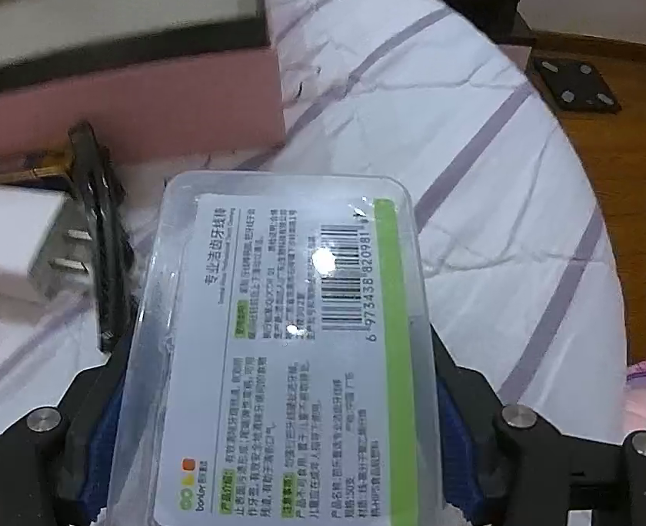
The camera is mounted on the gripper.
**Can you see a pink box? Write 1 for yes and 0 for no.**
1

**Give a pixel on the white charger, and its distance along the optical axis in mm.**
(8, 249), 142 mm

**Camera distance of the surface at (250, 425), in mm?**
Maybe 83 mm.

